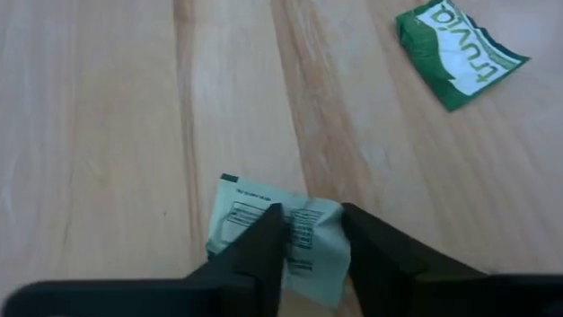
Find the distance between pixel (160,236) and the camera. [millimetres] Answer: 116 mm or so.
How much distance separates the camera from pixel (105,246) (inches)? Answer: Somewhere near 4.5 in.
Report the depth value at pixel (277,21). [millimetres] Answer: Around 141 mm.
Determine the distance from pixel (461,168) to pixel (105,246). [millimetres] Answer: Roughly 149 mm in a straight line.
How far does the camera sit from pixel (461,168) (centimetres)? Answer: Close to 12.1 cm.
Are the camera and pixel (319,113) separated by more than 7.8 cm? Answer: yes
